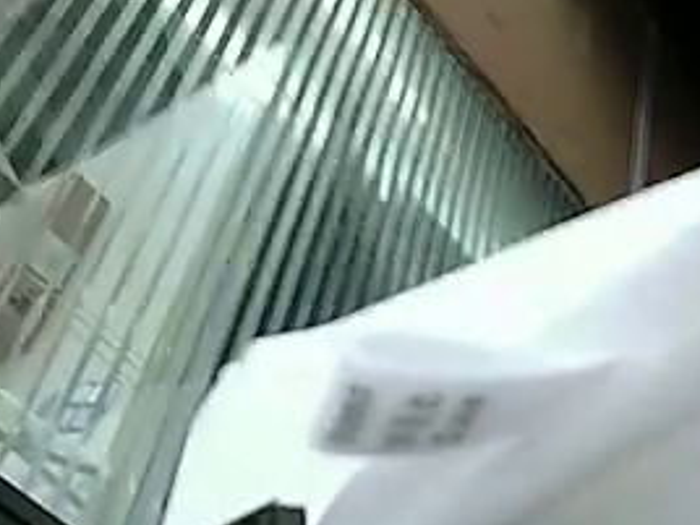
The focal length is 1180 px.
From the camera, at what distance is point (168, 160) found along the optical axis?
1.116m

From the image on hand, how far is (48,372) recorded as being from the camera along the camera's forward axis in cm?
93.6

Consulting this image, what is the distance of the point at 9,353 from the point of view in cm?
91.7

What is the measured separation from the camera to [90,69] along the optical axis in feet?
3.516

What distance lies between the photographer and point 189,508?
0.691 metres

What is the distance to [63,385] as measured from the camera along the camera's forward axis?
941 mm

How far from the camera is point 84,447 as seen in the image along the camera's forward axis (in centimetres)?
93.2

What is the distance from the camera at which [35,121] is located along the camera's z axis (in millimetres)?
1018

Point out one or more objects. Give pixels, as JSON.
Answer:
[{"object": "small sewn label", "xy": [403, 416]}]
